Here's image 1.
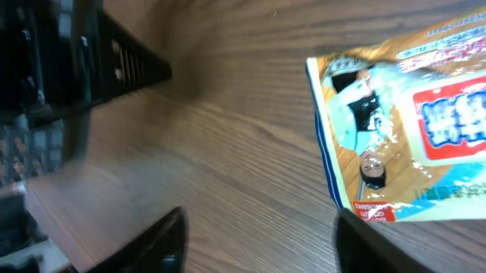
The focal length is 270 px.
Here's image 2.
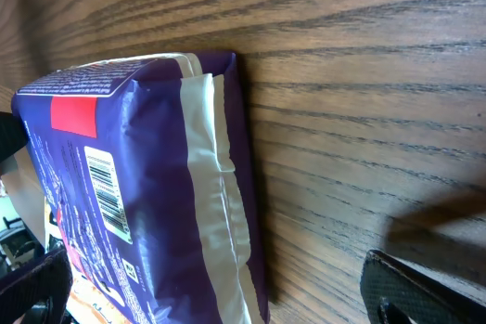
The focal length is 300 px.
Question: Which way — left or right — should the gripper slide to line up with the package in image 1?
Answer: right

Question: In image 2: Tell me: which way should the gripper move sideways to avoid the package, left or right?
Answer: right

